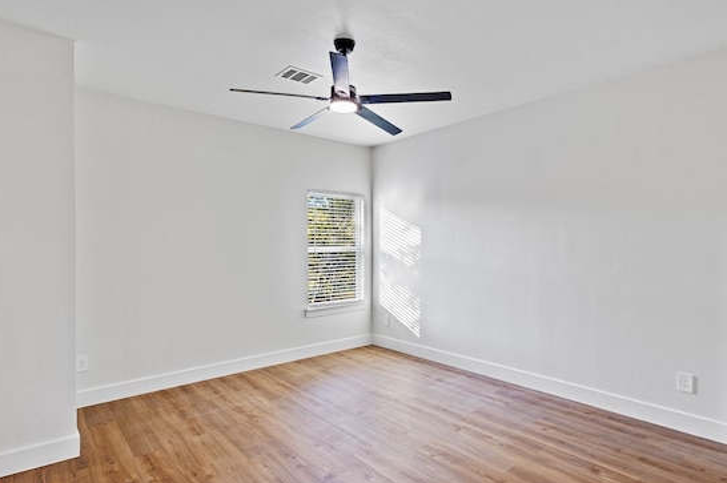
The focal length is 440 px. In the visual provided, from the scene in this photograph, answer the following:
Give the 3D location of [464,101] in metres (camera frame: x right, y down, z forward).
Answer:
(0.90, -1.25, 3.85)

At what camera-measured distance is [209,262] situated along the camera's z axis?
169 inches

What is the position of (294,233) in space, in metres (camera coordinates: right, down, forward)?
(-0.76, -0.09, 4.90)

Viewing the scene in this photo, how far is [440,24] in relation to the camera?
2.52 metres

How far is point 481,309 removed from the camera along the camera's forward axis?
4295 millimetres

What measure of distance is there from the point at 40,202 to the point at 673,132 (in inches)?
165

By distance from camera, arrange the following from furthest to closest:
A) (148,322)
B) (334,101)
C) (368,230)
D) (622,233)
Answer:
(368,230)
(148,322)
(622,233)
(334,101)

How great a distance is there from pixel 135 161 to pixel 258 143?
3.99 feet

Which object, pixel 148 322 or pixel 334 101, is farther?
pixel 148 322

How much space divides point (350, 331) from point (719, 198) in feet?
12.7

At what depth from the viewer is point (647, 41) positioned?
106 inches

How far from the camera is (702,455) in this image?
2.63 meters

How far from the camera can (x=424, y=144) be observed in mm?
4902

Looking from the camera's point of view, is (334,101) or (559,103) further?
(559,103)

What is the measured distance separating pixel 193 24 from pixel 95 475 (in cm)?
266

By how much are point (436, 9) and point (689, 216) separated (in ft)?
7.28

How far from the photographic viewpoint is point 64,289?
9.11ft

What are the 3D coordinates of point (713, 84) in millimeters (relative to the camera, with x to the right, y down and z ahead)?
(2317, -1041, 2810)

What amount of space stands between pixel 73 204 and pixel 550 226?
3584 millimetres

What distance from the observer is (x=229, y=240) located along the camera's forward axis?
443 cm

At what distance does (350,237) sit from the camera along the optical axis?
5518 millimetres

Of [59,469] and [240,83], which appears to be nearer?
[59,469]

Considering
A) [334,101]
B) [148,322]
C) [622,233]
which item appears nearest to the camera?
[334,101]
